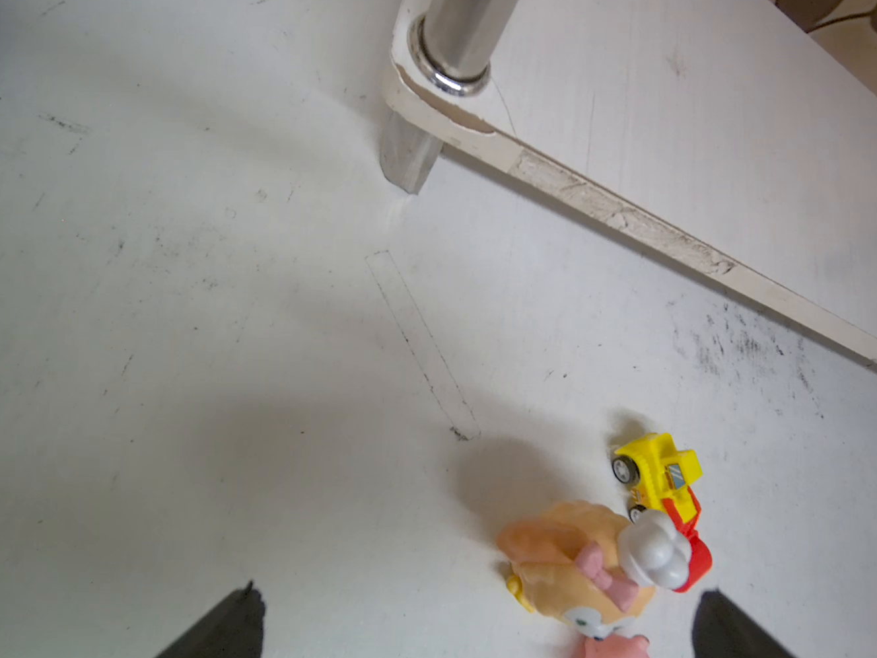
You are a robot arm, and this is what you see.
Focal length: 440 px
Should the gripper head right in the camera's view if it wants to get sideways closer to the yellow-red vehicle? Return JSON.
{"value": "yes"}
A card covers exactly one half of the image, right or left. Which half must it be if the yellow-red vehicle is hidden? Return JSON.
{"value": "right"}
